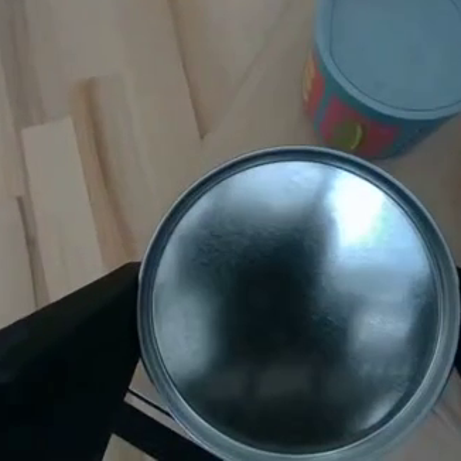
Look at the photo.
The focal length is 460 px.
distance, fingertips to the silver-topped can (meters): 0.018
